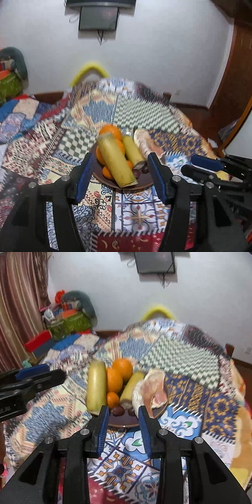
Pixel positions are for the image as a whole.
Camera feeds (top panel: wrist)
what is distance of the peeled pomelo @ <147, 144> to the camera
Answer:
0.284 metres
what is distance of the dark brown plate @ <141, 186> to the camera
Answer:
0.219 metres
what is distance of the point at <27, 138> to the camera
Answer:
0.261 metres
what is distance of the point at <184, 117> to the camera
Answer:
0.610 metres
what is distance of the point at <32, 103> to the camera
Answer:
0.671 metres
